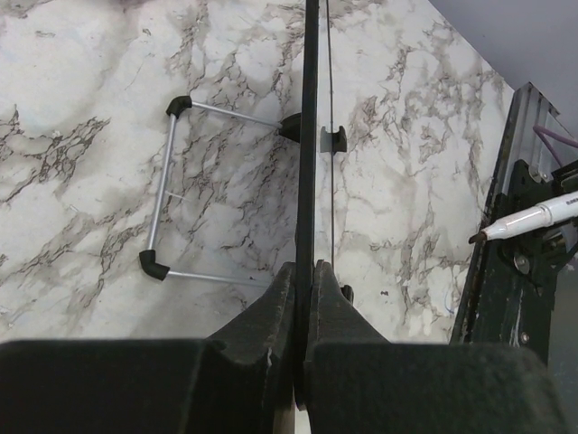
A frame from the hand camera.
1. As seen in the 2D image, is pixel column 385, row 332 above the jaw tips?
No.
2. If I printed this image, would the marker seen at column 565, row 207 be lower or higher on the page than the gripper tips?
The marker seen at column 565, row 207 is higher in the image.
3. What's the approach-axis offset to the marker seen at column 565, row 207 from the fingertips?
Still 2.2 centimetres.
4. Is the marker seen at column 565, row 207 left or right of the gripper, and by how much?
10.4 centimetres right, approximately.
